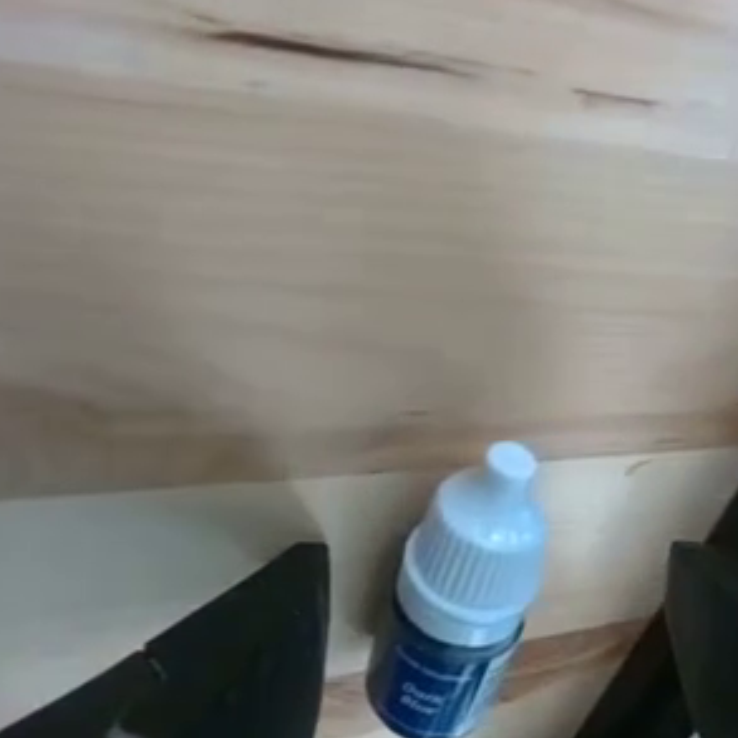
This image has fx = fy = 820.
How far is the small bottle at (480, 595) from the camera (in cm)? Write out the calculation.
True size ≈ 1.7 cm
Endpoints: (401, 573), (525, 609)
Size in pixels = sqrt((525 - 401)^2 + (609 - 573)^2) = 129 px
Distance from the camera = focal length * true size / size in pixels = 820 * 1.7 / 129 = 10.8 cm
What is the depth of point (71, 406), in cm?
8.1
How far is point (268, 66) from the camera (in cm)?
6.7
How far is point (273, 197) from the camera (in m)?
0.075
